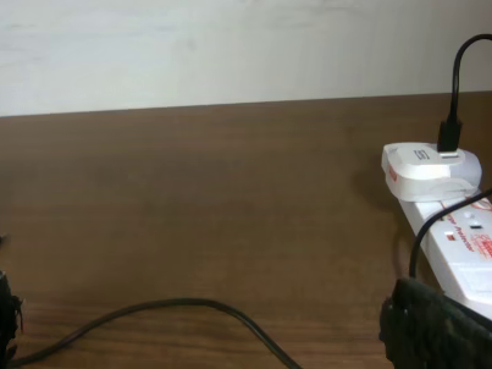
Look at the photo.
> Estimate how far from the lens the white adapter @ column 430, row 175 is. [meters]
0.328
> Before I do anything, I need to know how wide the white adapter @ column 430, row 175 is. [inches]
2.0
